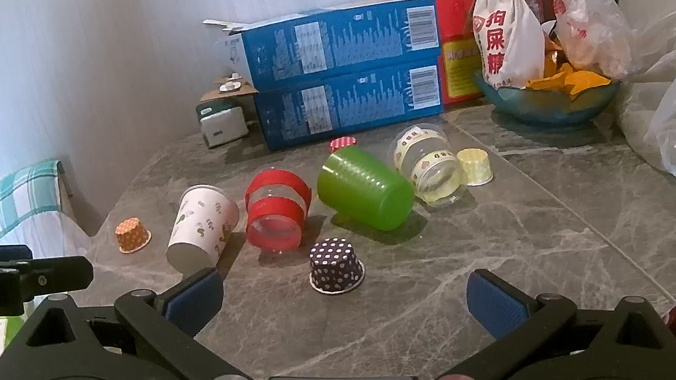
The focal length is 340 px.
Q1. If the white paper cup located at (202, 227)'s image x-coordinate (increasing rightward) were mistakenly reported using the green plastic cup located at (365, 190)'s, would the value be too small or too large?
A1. too large

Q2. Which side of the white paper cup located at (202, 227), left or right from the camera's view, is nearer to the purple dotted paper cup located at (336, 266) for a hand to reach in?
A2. right

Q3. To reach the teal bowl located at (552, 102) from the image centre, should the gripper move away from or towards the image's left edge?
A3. away from

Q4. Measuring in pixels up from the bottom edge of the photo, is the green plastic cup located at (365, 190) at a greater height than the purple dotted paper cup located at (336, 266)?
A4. yes

